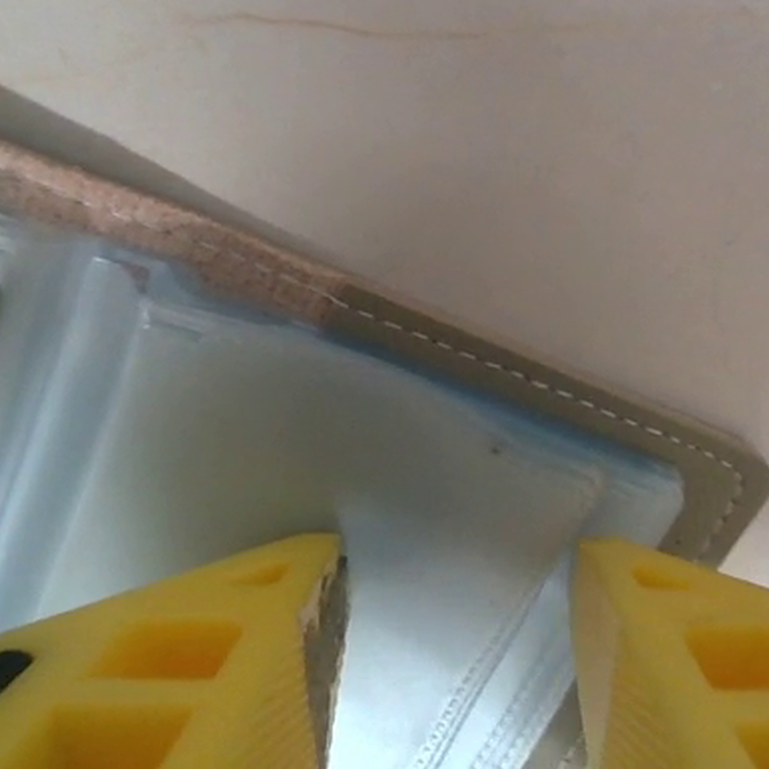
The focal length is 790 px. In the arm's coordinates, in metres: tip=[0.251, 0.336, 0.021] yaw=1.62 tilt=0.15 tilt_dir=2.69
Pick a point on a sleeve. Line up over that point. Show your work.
Sleeve: at (413, 463)
Going straight down, the gripper lands at: (459, 571)
Offset right in the image ≈ -0.005 m
Offset up in the image ≈ 0.014 m
Image right, in the arm's axes = (cos(yaw), sin(yaw)) = (cos(1.62), sin(1.62)) = (-0.049, 0.999)
Image up, in the arm's axes = (-sin(yaw), cos(yaw)) = (-0.999, -0.049)
Move = offset right × image right + offset up × image up = -0.005 × (-0.049, 0.999) + 0.014 × (-0.999, -0.049) = (-0.014, -0.006) m
Target = tip + move = (0.251, 0.336) + (-0.014, -0.006) = (0.237, 0.330) m
Distance to move = √((-0.014)² + (-0.006)²) = 0.015 m
Lined up before moving (within 0.02 m)? 0.015 < 0.02, so yes
